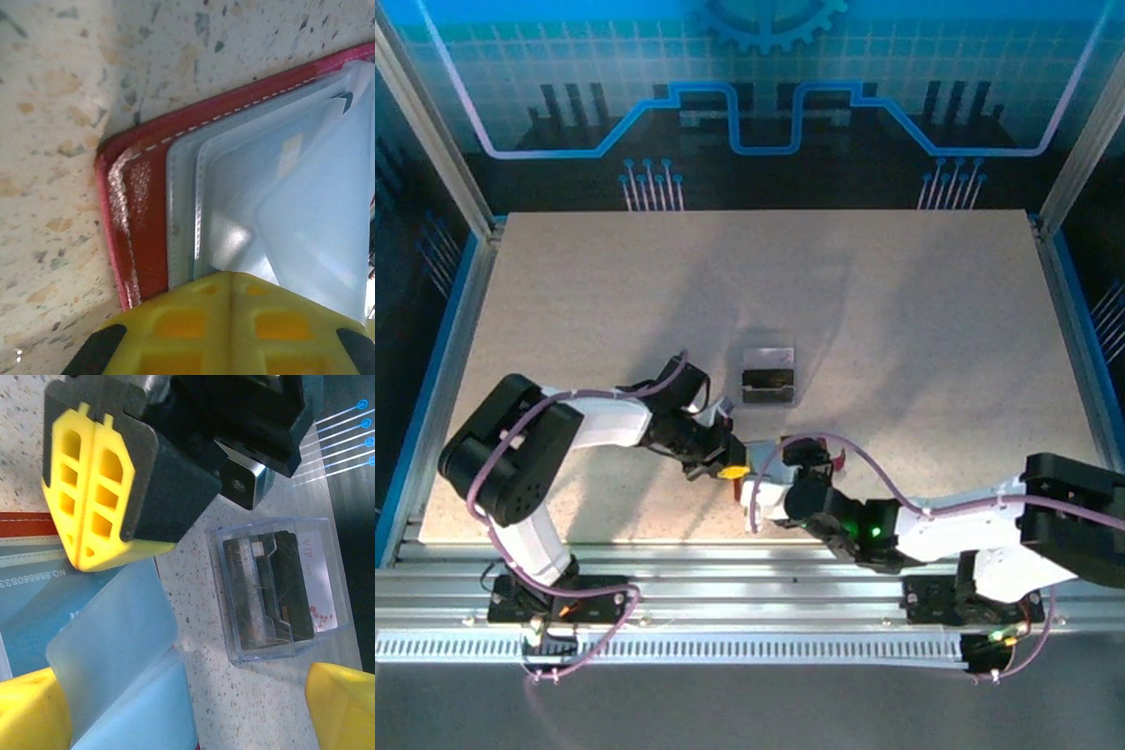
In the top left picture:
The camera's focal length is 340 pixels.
Tell me the sideways distance I'd have to cover to line up with the open card holder at pixel (141, 220).
Left 16 mm
Camera distance of the open card holder at pixel (141, 220)?
61 mm
